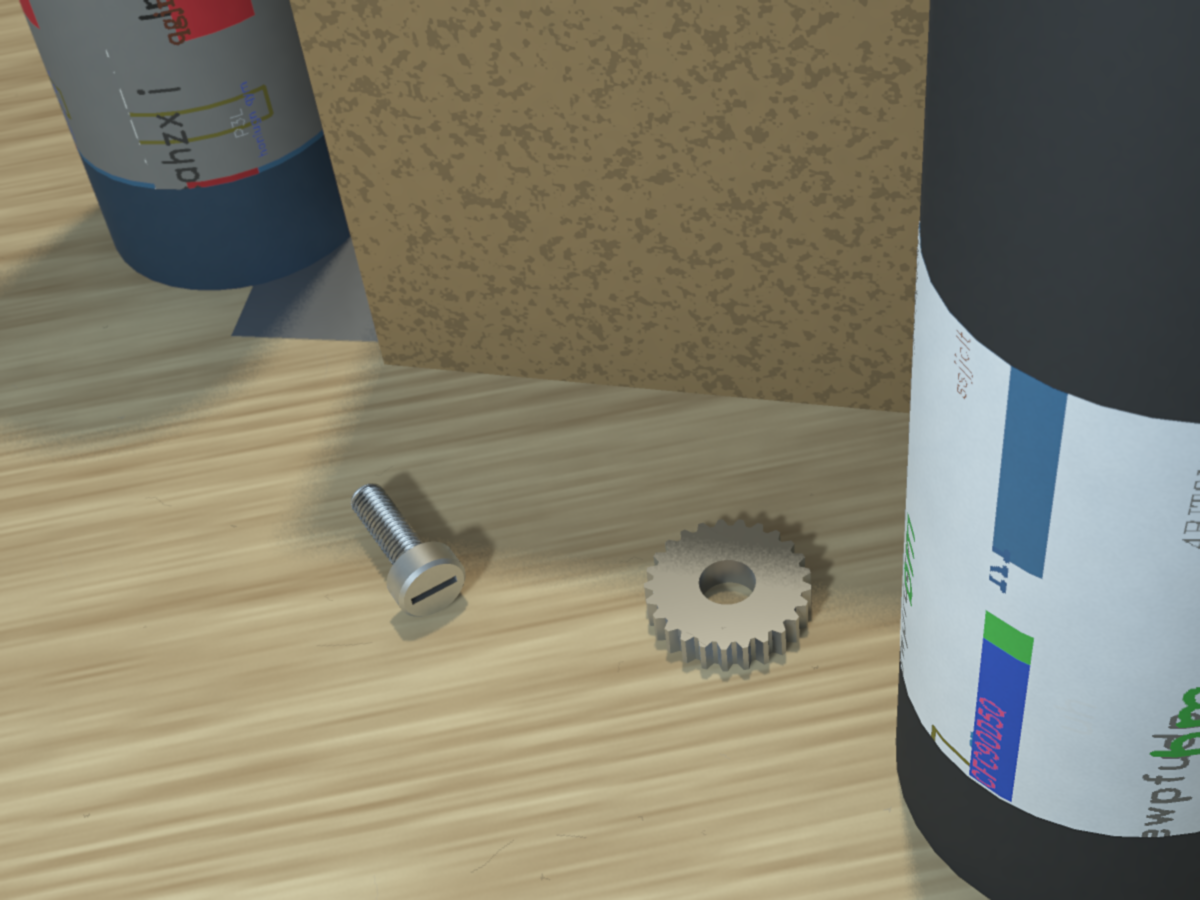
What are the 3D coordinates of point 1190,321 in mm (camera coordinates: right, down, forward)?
(82, -18, 241)

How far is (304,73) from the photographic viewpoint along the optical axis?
19.93 inches

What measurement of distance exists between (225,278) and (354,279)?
0.131ft

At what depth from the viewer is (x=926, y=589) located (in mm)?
330

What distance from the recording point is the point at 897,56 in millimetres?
394

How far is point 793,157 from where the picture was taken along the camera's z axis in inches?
16.57

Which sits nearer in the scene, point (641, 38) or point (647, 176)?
point (641, 38)

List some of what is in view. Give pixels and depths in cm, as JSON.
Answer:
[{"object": "gear", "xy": [731, 623], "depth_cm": 42.0}]

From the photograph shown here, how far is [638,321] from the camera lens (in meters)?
0.473

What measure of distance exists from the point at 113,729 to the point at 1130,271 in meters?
0.287

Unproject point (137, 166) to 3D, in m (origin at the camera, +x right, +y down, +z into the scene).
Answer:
(-0.136, -0.083, 0.508)

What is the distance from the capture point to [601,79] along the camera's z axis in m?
0.417

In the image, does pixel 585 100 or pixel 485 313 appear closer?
pixel 585 100

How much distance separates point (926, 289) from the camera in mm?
285

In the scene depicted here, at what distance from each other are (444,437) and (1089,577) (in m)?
0.238

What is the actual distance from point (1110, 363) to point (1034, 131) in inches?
1.51

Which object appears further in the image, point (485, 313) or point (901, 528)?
point (485, 313)

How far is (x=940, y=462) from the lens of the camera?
0.986ft
